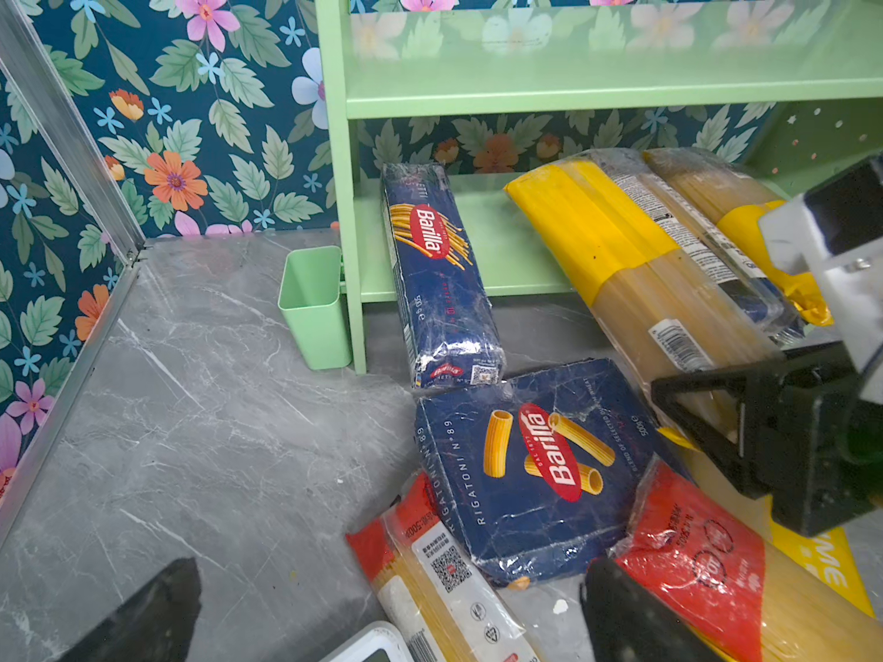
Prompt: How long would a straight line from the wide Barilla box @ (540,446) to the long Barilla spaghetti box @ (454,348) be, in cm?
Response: 13.0

